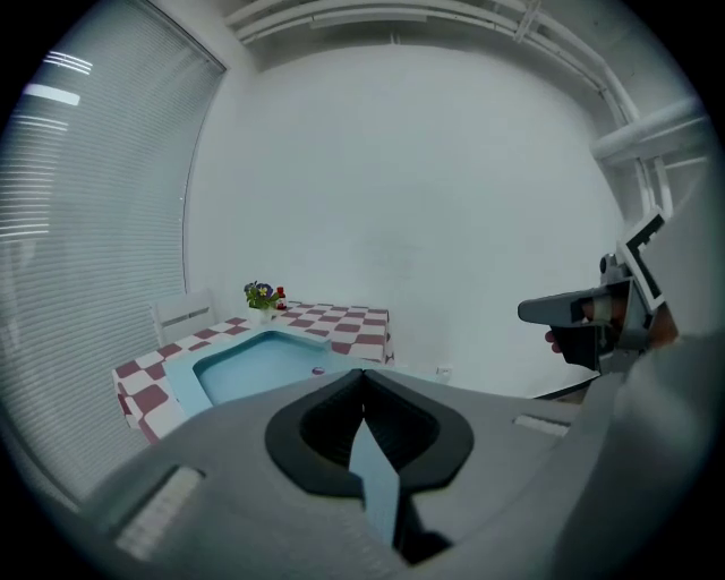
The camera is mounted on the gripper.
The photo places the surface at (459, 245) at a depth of 28.4 in.
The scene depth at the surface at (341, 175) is 29.3 in.
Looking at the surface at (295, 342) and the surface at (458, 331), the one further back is the surface at (458, 331).
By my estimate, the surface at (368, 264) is 31.5 in from the camera.
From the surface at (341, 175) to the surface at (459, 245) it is 25.9 in.
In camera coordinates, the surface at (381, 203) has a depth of 29.3 in.
